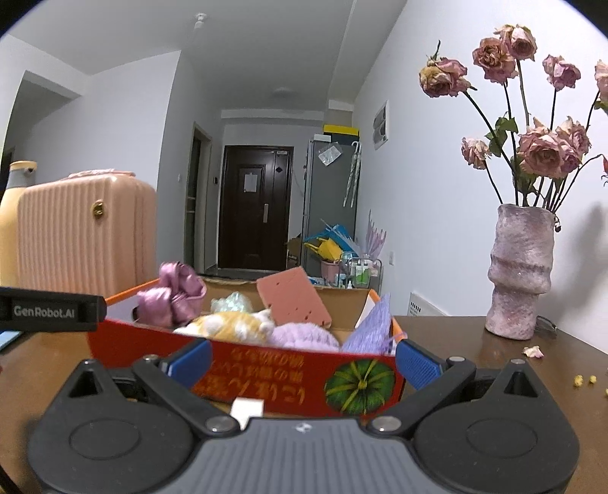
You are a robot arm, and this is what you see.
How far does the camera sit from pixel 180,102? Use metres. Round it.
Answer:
Approx. 2.4 metres
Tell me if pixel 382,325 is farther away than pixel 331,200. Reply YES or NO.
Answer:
NO
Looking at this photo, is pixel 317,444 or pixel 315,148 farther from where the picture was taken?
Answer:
Pixel 315,148
